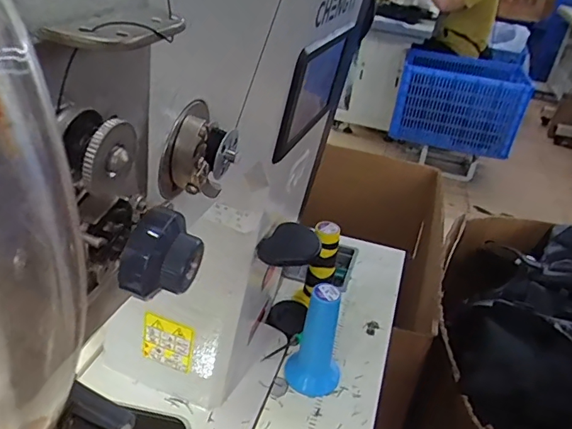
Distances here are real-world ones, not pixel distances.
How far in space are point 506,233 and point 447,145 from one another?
5.798 ft

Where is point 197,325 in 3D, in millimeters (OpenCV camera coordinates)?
(-78, 99, 433)

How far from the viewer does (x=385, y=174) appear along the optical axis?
1466mm

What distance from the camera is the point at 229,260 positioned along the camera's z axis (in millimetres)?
386

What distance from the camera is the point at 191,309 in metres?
0.42

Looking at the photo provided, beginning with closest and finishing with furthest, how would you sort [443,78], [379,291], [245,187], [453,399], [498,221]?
[245,187]
[379,291]
[453,399]
[498,221]
[443,78]

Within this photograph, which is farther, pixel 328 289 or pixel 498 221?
pixel 498 221

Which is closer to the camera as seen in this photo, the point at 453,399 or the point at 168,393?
the point at 168,393

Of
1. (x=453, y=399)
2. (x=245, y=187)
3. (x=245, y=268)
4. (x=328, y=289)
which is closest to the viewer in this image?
(x=245, y=187)

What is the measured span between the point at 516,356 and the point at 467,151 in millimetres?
2245

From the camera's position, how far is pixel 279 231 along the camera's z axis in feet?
1.37

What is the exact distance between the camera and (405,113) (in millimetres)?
2621

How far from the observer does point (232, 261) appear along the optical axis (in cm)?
38.7

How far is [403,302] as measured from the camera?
3.603ft

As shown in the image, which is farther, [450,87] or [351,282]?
[450,87]

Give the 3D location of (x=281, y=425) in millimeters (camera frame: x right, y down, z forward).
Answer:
(-4, 211, 489)

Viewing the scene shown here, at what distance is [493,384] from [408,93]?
2.14 meters

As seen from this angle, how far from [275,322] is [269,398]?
113 millimetres

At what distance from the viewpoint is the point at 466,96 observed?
2.59 meters

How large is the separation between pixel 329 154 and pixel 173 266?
1.36 m

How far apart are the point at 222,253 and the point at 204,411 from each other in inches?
7.86

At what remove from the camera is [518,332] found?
0.68 meters

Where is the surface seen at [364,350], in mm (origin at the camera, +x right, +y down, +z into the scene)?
(94, 163, 585)
